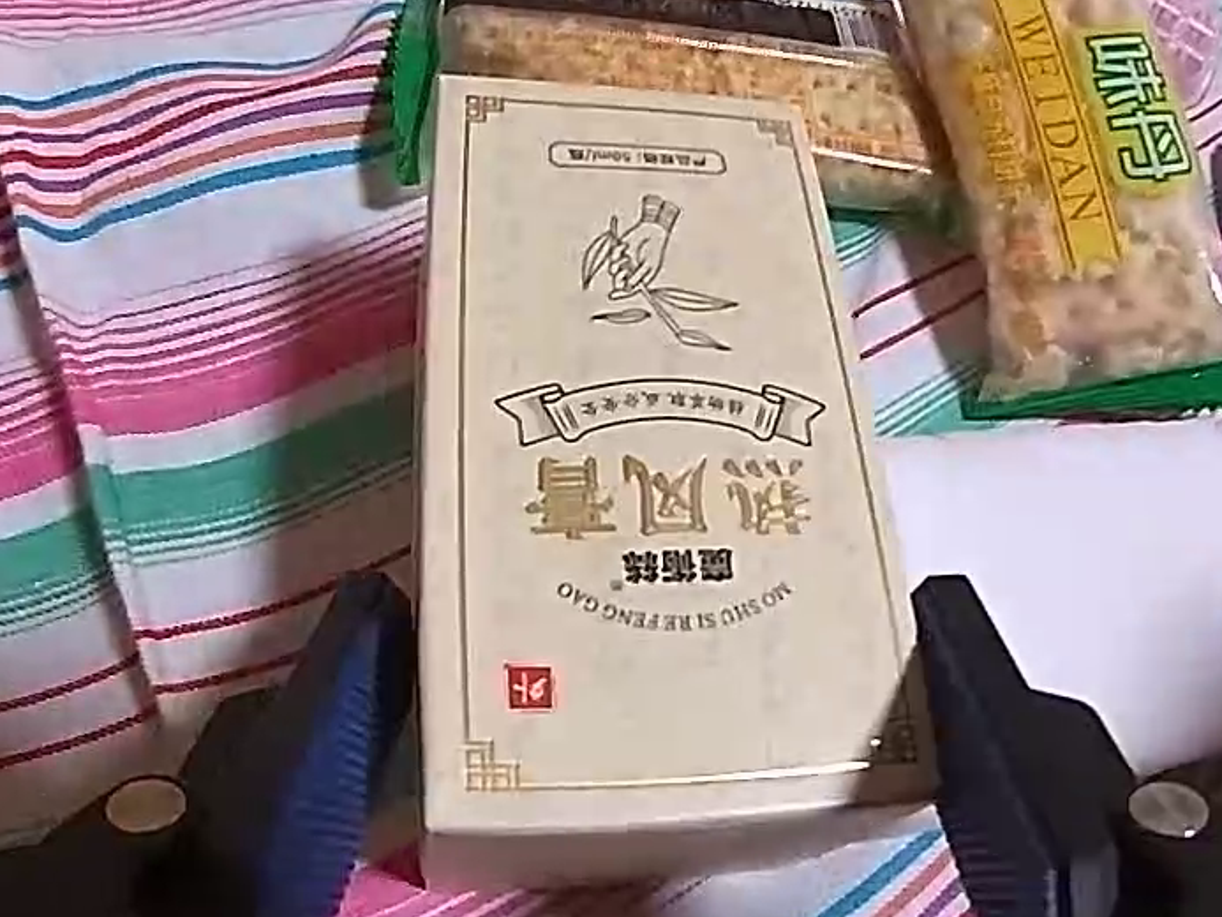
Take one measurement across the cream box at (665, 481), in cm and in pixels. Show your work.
Actual span ~ 5.1 cm
Edges: (417, 481), (884, 481)
Span in pixels = 884 - 417 = 467 px
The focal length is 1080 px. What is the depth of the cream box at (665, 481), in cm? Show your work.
Distance = focal length * actual span / span in pixels = 1080 * 5.1 / 467 = 11.8 cm
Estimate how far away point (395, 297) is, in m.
0.176
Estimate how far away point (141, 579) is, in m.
0.133
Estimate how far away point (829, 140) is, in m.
0.198
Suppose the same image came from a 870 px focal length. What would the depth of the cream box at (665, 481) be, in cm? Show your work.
Distance = focal length * actual span / span in pixels = 870 * 5.1 / 467 = 9.5 cm
